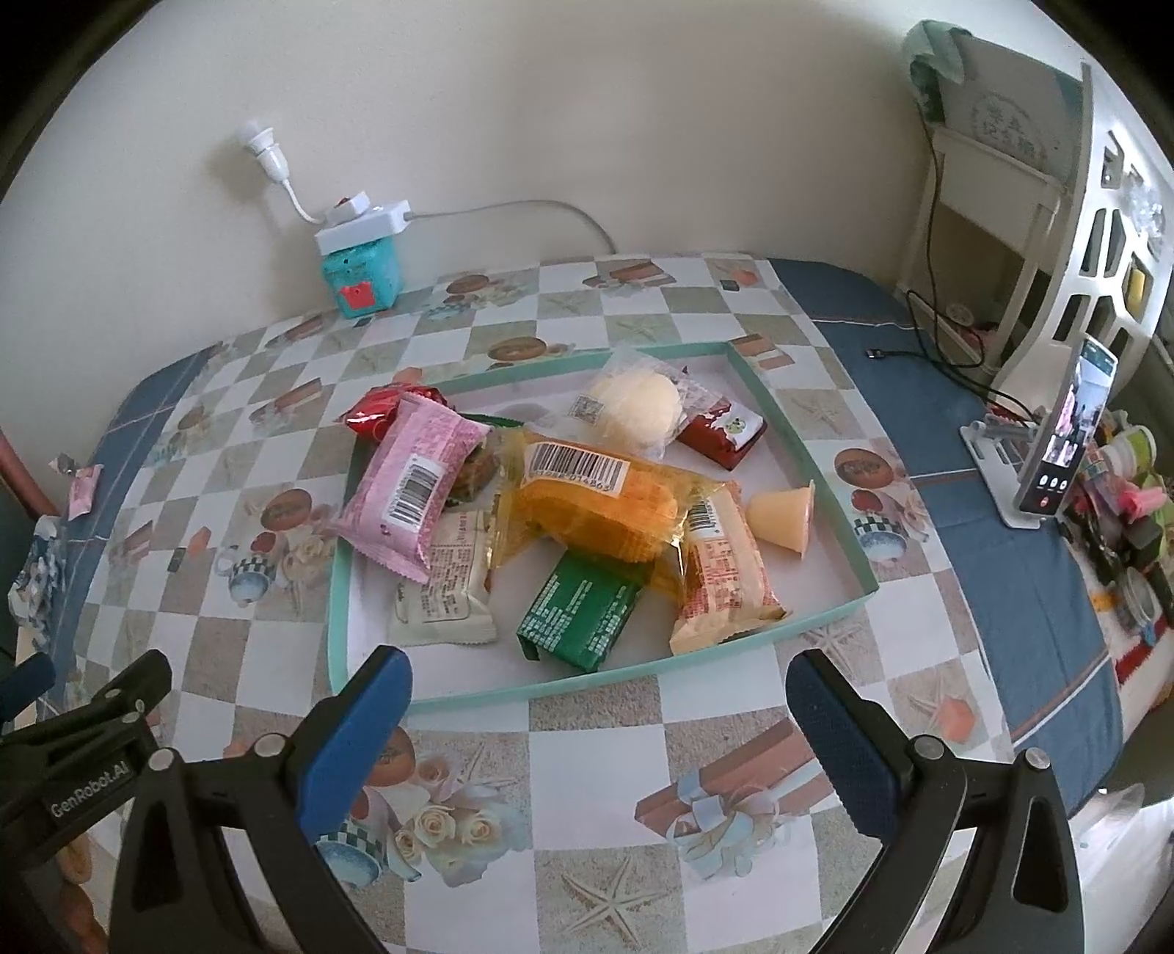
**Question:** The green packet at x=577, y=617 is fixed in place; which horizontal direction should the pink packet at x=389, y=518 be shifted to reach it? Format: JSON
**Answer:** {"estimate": "right"}

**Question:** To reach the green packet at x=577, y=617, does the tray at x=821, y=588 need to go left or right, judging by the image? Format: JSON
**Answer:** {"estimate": "left"}

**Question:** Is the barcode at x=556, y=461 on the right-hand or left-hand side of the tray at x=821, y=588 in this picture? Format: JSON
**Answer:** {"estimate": "left"}

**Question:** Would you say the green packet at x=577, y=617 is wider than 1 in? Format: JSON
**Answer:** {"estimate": true}

